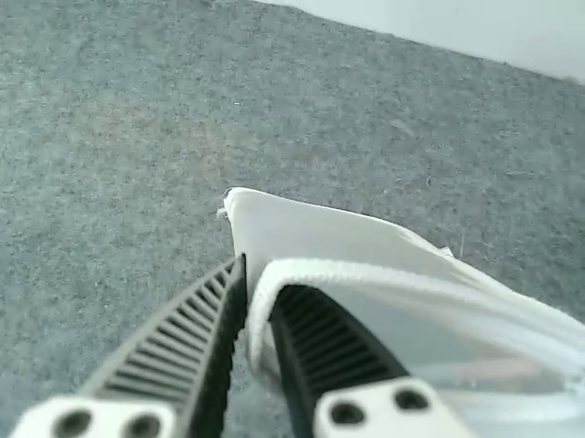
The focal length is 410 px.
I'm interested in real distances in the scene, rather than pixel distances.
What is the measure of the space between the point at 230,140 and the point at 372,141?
160 mm

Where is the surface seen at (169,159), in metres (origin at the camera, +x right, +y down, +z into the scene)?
(-0.129, -0.069, 0.430)

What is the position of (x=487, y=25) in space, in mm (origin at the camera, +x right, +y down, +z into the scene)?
(252, -260, 536)

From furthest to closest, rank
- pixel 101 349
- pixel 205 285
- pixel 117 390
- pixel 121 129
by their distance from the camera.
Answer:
pixel 121 129 → pixel 101 349 → pixel 205 285 → pixel 117 390

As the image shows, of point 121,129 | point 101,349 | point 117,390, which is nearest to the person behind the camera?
point 117,390

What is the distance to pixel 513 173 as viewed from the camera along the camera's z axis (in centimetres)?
46.6

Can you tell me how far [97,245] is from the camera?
1.217ft

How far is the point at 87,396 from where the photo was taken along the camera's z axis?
0.078 meters

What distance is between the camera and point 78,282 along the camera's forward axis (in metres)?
0.351

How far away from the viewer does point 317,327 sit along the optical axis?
0.100 metres

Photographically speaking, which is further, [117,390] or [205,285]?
[205,285]

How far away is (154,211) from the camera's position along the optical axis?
398mm

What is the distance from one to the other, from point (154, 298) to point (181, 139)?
0.601 ft

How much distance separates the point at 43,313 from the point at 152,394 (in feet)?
1.014

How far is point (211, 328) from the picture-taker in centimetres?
9.9

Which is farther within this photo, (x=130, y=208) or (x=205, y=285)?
(x=130, y=208)

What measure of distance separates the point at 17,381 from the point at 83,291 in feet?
0.260

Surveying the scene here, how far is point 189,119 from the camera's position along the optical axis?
1.508 ft

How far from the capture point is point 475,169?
1.525 ft

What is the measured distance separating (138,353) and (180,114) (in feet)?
1.348

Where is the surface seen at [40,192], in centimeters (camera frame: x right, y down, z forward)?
(-24.2, -3.2, 39.6)

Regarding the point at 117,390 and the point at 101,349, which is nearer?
the point at 117,390

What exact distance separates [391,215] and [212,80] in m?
0.265
